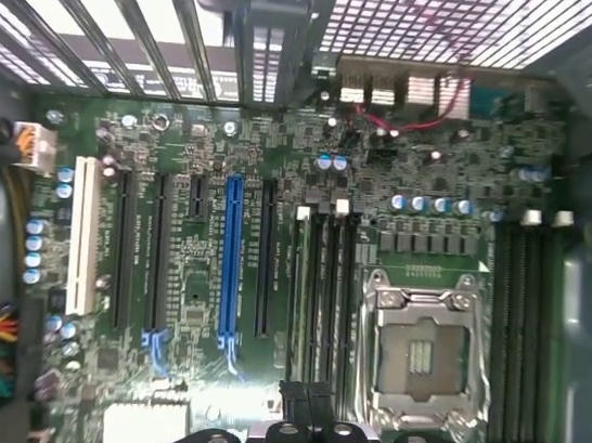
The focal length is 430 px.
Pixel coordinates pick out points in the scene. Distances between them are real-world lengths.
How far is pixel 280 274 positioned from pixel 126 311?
91 mm

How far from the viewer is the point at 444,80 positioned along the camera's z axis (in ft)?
0.777

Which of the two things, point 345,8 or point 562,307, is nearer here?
point 345,8

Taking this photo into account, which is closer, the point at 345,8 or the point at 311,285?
the point at 345,8

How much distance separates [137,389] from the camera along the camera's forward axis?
237 mm

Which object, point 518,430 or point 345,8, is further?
point 518,430

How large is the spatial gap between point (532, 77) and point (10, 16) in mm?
252

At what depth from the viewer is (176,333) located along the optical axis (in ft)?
0.793

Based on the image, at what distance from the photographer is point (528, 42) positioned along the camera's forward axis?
0.204 metres

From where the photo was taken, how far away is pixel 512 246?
264mm

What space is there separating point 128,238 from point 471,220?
0.204 metres

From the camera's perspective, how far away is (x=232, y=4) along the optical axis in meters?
0.150

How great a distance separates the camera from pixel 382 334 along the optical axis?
9.89 inches

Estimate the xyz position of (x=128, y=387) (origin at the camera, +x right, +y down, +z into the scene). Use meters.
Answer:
(-0.096, 0.095, 0.237)

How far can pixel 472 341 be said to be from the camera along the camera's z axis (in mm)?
254

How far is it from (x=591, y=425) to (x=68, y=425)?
0.298m

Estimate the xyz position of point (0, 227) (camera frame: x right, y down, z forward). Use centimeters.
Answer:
(-15.7, 0.3, 22.1)
